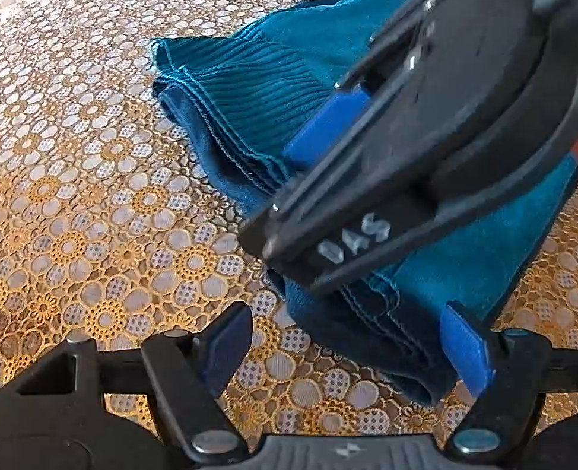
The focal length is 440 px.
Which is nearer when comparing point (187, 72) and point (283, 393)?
point (283, 393)

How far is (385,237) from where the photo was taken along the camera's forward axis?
100 mm

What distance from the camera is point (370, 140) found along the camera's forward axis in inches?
3.96

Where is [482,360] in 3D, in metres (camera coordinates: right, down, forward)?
(0.044, 0.030, 0.092)

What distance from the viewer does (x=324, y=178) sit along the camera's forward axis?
0.108 m

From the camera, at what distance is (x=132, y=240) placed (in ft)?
0.669

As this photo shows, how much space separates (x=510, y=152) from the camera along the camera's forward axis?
74mm

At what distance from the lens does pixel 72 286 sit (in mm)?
187

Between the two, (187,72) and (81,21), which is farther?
(81,21)

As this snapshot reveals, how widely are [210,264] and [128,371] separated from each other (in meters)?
0.107

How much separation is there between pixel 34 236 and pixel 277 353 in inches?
5.33

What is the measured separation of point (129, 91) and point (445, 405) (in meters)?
0.257

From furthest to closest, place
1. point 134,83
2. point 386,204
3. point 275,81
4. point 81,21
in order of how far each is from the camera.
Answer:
point 81,21
point 134,83
point 275,81
point 386,204

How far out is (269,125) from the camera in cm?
19.9

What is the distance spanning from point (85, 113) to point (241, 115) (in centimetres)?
12.4

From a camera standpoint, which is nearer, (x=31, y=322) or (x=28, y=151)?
(x=31, y=322)

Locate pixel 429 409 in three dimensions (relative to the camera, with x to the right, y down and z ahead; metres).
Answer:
(0.054, 0.070, 0.160)

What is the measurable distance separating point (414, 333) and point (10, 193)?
22.0cm

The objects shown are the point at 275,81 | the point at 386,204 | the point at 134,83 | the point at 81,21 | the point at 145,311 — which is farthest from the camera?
the point at 81,21

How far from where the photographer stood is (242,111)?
19.9 centimetres

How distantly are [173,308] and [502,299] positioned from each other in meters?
0.139

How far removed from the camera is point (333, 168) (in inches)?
4.20

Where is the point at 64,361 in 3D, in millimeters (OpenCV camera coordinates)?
(-51, 29, 88)
